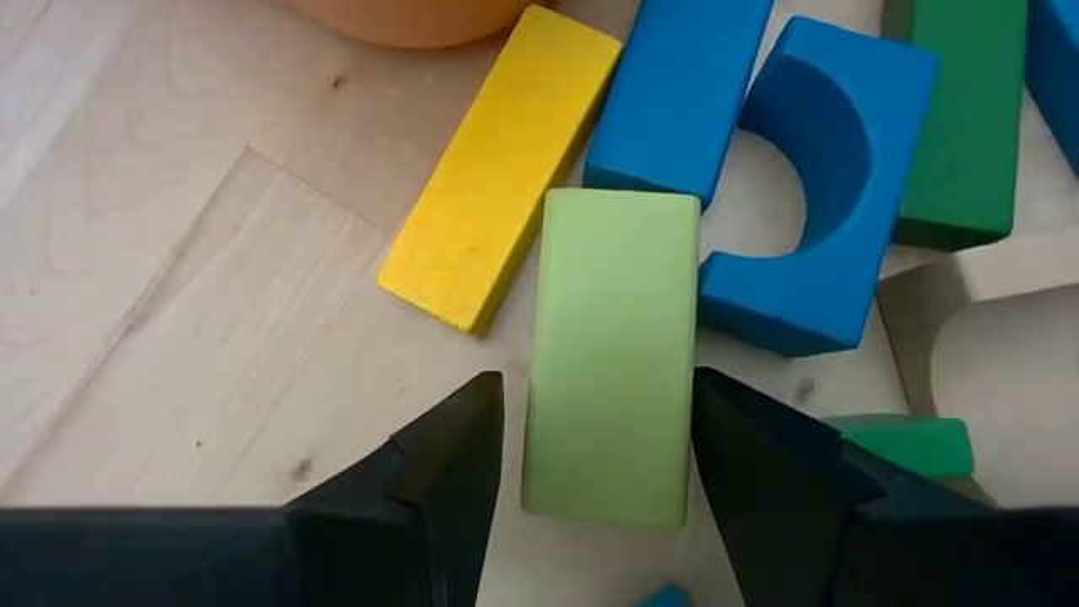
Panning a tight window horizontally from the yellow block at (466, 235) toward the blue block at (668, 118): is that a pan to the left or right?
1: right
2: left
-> 1
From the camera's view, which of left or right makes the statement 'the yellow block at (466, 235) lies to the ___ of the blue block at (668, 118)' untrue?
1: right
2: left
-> 1
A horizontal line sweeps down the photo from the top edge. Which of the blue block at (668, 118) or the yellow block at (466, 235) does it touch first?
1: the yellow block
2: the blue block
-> 2
